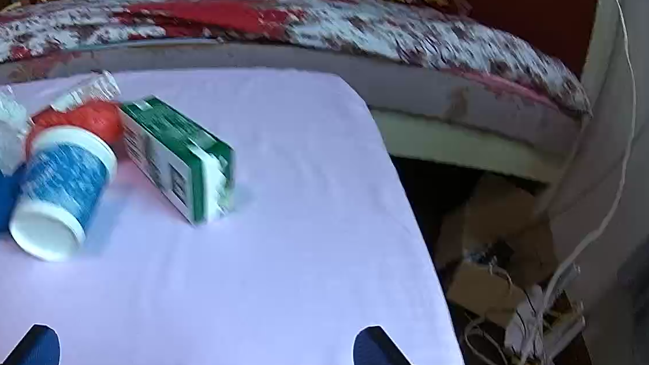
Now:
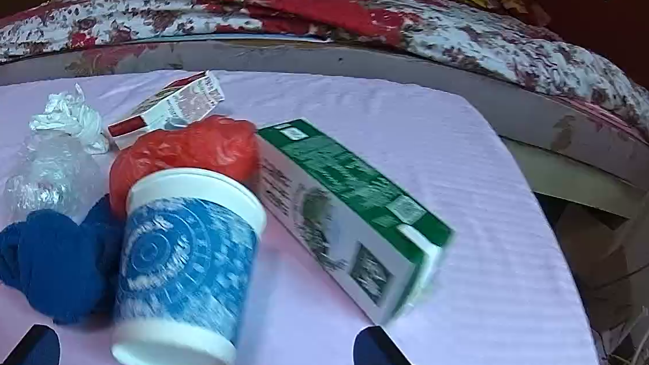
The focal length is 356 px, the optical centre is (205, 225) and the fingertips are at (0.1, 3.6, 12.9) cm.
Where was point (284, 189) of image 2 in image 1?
[135, 142]
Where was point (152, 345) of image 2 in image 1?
[28, 215]
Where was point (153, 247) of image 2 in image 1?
[37, 169]
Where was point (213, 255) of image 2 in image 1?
[69, 171]
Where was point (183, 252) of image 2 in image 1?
[52, 170]
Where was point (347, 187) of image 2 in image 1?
[163, 131]
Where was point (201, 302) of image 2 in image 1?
[58, 194]
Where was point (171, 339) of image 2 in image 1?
[38, 210]
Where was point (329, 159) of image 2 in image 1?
[160, 117]
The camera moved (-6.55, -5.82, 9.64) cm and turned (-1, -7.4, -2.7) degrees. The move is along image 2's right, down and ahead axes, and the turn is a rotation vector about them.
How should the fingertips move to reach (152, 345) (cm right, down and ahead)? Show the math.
Match in image 1: (28, 215)
Lens distortion: significant, but it mostly cancels in the depth
With the camera's turn undone = (28, 215) rotated by (1, 7.4, 2.7) degrees = (83, 203)
Disparity in y = 203 - 345 = -142 px
Pixels from centre = 203 - 225 = -22 px
Depth = (focal length * move down - pixels from centre * move ahead) / disparity = (356 * (-5.82) - (-22) * 9.64) / (-142) = (-2071.92 - (-212.08)) / (-142) = -1859.84 / (-142) = 13.1 cm
Right of the camera: about -2.0 cm
Down from the camera: about 4.6 cm
From the fingertips = (right, down, depth) - fingertips = (-2.0, 4.6, 13.1) - (0.1, 3.6, 12.9) = (-2.1, 1.0, 0.2) cm
If I closed now, would that point be between the fingertips? maybe
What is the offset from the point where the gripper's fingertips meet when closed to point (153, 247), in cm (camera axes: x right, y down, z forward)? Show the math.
Match in image 1: (37, 169)
Lens distortion: too large to triangulate
Estimated depth: about 14.8 cm
Right of the camera = (x - centre x) * depth / focal length = (153 - 205) * 14.8 / 356 = -2.2 cm
Down from the camera = (y - centre y) * depth / focal length = (247 - 225) * 14.8 / 356 = 0.9 cm
From the fingertips = (right, down, depth) - fingertips = (-2.2, 0.9, 14.8) - (0.1, 3.6, 12.9) = (-2.3, -2.7, 1.9) cm
If I closed now, would that point be between the fingertips? no
